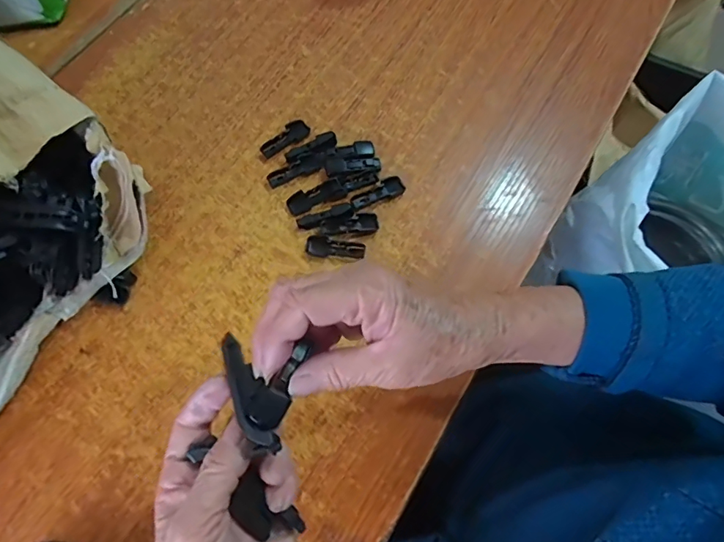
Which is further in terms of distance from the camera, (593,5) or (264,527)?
(593,5)

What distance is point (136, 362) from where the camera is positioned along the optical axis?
14.98 inches

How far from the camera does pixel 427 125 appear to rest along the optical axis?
46.5 cm

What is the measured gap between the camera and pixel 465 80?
485 millimetres

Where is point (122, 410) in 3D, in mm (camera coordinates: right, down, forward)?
(-186, 108, 367)

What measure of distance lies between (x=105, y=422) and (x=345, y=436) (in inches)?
7.29

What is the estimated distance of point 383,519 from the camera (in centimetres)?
34.2

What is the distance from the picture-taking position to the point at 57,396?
0.368m

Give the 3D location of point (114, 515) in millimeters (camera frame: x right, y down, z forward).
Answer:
(-178, 176, 340)

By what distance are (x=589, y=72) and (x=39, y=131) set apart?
0.507m

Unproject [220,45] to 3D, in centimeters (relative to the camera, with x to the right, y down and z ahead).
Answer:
(-14.8, -23.7, 49.7)

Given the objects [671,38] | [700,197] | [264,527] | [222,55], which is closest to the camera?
[264,527]

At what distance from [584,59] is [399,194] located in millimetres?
256

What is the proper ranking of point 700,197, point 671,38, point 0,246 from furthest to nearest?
1. point 671,38
2. point 700,197
3. point 0,246

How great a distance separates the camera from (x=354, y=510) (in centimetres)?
34.3

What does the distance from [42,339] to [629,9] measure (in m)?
0.657

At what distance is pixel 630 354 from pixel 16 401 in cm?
43.9

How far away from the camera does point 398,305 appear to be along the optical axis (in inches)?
9.53

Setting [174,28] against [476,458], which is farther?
[174,28]

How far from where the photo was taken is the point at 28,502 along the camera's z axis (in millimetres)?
343

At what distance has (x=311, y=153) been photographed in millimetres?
443

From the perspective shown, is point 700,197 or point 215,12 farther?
point 700,197

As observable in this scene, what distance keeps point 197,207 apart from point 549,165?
330mm
